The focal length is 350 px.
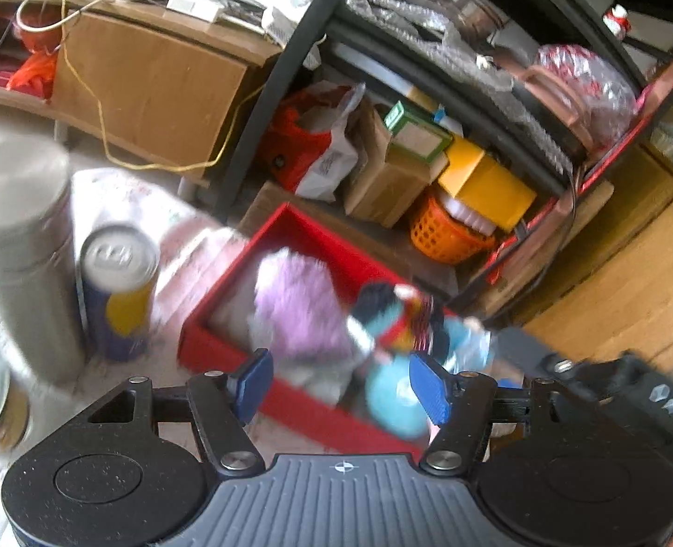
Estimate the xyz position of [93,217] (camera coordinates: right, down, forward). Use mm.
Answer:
(-251, -59, 292)

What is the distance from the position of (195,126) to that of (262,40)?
0.192 m

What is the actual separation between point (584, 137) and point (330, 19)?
459 millimetres

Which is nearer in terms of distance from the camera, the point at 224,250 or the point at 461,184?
the point at 224,250

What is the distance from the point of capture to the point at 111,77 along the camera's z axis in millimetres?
456

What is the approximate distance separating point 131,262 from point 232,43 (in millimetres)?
434

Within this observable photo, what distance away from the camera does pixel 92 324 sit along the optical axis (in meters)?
0.188

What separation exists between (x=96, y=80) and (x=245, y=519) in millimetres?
719

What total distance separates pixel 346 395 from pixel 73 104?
0.728m

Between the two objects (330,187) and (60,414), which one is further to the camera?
(330,187)

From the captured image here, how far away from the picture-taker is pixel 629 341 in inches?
20.27

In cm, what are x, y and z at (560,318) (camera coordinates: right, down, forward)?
(54.6, 10.8, 71.7)

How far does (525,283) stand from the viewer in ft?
2.293

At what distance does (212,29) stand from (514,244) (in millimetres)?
698

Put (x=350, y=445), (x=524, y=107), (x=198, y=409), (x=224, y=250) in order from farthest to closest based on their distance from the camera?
(x=524, y=107)
(x=224, y=250)
(x=350, y=445)
(x=198, y=409)

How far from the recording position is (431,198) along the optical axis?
747 millimetres

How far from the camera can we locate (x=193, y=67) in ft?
1.495

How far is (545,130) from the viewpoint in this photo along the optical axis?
1.521 ft

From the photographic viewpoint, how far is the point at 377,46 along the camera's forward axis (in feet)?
1.400

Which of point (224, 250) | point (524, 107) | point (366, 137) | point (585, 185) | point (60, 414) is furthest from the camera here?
point (366, 137)

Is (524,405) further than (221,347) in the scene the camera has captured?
No

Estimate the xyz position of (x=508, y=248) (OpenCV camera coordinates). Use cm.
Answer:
(36.2, -5.4, 67.0)

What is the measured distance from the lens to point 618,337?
544 mm
